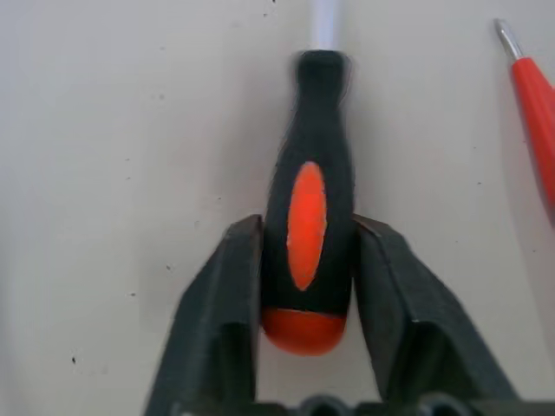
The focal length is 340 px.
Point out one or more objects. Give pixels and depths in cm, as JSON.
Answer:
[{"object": "screwdriver", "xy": [310, 217], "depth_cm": 8.2}]

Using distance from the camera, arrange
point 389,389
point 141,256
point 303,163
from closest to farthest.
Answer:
1. point 389,389
2. point 303,163
3. point 141,256

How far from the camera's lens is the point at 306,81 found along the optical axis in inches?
3.89

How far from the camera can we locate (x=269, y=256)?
83 millimetres

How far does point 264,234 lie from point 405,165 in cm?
5.6

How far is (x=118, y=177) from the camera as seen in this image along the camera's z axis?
116 mm

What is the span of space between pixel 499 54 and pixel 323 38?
6.3 centimetres

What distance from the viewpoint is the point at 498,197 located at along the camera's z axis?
0.360ft

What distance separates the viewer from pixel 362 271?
0.264 ft

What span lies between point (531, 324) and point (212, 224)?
10.0 centimetres

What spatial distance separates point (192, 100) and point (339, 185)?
6.6cm

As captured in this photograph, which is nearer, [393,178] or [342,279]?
[342,279]

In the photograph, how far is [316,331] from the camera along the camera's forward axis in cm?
7.9

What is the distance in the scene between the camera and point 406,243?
0.241ft

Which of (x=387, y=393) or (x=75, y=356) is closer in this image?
(x=387, y=393)

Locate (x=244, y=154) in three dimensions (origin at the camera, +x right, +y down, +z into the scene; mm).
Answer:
(-11, -18, 115)

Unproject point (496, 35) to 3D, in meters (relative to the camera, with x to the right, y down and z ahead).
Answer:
(0.080, -0.063, 0.124)

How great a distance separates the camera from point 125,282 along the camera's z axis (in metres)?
0.107
